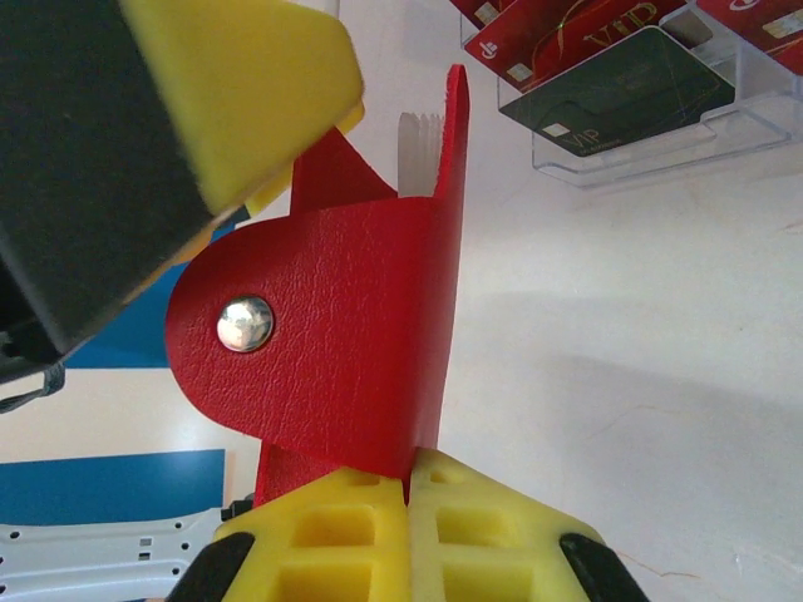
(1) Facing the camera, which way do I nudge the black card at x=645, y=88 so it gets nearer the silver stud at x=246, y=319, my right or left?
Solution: Right.
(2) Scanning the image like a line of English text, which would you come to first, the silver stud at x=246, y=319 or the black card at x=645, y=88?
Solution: The silver stud.
